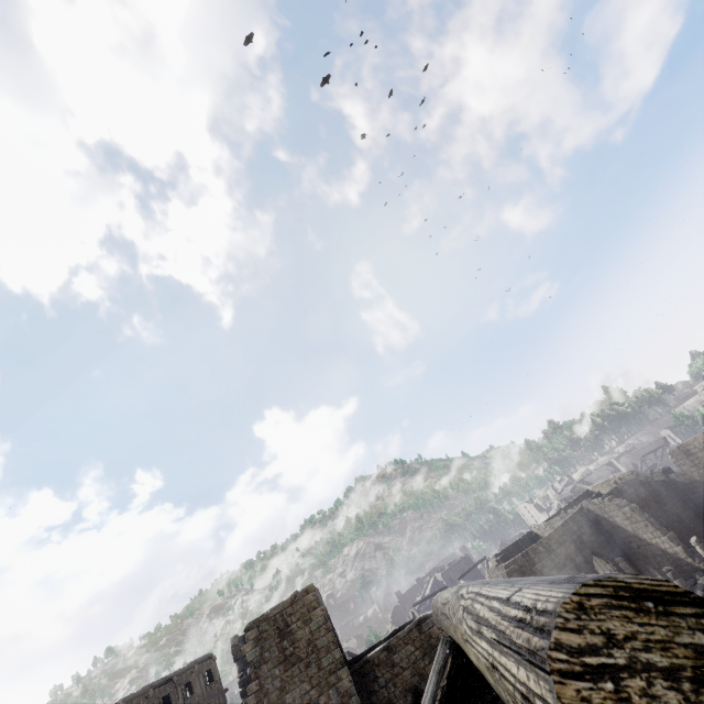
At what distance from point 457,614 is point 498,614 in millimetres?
1153

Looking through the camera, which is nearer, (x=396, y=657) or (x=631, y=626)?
(x=631, y=626)

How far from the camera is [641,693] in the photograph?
678mm

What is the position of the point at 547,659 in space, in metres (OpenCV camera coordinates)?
(0.40, 0.63, 0.72)

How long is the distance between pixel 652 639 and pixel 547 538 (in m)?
36.8

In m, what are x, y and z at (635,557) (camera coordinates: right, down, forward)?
(23.13, 16.76, 28.75)

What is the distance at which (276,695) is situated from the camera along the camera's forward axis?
17.9 meters

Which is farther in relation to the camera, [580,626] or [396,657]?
[396,657]

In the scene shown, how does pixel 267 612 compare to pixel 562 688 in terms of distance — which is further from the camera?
pixel 267 612

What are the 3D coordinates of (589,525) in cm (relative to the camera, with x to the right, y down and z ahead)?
(2083, 1523, 3094)

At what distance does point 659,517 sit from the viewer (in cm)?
3177

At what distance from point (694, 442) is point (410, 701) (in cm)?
3119

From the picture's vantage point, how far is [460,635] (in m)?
2.05

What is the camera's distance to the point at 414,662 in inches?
773

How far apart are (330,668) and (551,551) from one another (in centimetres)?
2089

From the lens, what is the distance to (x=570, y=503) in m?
41.4

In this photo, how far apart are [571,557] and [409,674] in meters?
18.1

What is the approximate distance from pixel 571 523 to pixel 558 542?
7.82ft

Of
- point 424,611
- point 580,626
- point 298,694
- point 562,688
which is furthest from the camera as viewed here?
point 424,611

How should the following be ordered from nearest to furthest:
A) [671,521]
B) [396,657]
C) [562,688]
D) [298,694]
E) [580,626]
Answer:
[562,688]
[580,626]
[298,694]
[396,657]
[671,521]

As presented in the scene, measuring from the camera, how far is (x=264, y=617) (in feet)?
64.9

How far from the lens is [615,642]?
720mm

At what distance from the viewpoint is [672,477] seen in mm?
33438
